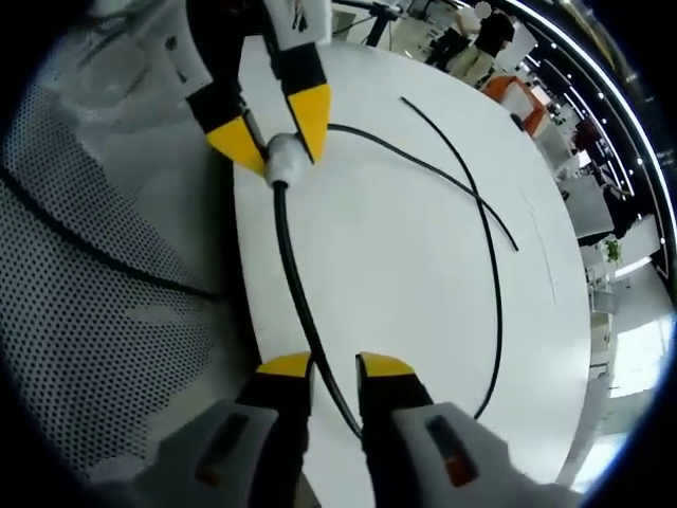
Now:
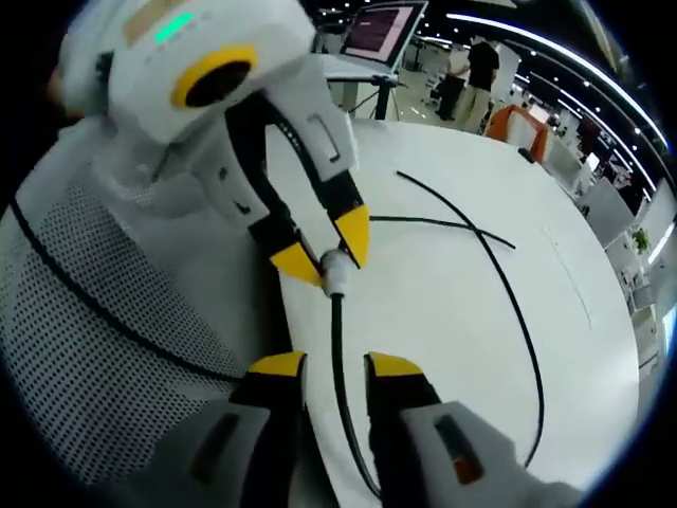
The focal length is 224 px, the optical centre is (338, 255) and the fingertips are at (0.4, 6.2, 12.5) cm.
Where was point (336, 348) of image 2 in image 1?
[284, 246]
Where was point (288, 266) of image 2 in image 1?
[228, 147]
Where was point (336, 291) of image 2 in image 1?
[279, 179]
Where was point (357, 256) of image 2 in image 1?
[310, 144]
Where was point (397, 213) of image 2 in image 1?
[372, 131]
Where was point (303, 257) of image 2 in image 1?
[245, 136]
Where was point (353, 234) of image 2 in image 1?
[308, 114]
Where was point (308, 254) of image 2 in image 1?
[252, 135]
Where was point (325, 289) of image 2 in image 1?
[267, 177]
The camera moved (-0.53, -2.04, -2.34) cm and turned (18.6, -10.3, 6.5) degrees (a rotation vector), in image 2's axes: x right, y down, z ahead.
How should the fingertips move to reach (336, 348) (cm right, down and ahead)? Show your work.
Match in image 1: (284, 246)
Lens distortion: too large to triangulate
Estimated depth ≈ 11.4 cm
Right of the camera ≈ -0.1 cm
Down from the camera ≈ 5.0 cm
From the fingertips = (right, down, depth) − fingertips = (-0.1, 5.0, 11.4) − (0.4, 6.2, 12.5) = (-0.5, -1.2, -1.1) cm
Would closing now pinch that exact spot? maybe
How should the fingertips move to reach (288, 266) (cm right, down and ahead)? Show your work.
Match in image 1: (228, 147)
Lens distortion: too large to triangulate
Estimated depth ≈ 13.4 cm
Right of the camera = (x − centre x) × depth ÷ focal length = (288 − 338) × 13.4 ÷ 224 = -3.0 cm
Down from the camera = (y − centre y) × depth ÷ focal length = (266 − 255) × 13.4 ÷ 224 = 0.7 cm
From the fingertips = (right, down, depth) − fingertips = (-3.0, 0.7, 13.4) − (0.4, 6.2, 12.5) = (-3.4, -5.5, 0.9) cm
Would closing now pinch that exact spot? no
